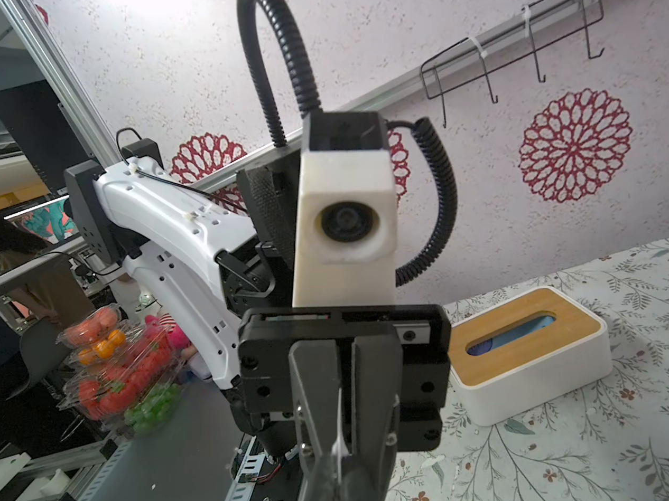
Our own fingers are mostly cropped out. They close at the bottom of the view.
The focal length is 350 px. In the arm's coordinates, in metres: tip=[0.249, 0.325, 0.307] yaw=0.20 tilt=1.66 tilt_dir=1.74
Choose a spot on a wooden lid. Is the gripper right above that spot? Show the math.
Wooden lid: at (574, 326)
Where the gripper would land: below the picture
Offset right in the picture ≈ 0.207 m
Offset up in the picture ≈ 0.305 m
Picture right, in the arm's axes = (cos(yaw), sin(yaw)) = (cos(0.20), sin(0.20)) = (0.980, 0.199)
Picture up, in the arm's axes = (-sin(yaw), cos(yaw)) = (-0.199, 0.980)
Move = offset right × picture right + offset up × picture up = 0.207 × (0.980, 0.199) + 0.305 × (-0.199, 0.980) = (0.142, 0.340) m
Target = tip + move = (0.249, 0.325) + (0.142, 0.340) = (0.391, 0.665) m
Length of the move = √(0.142² + 0.340²) = 0.368 m
Lined up (within 0.02 m)? 0.368 ≥ 0.02, so no
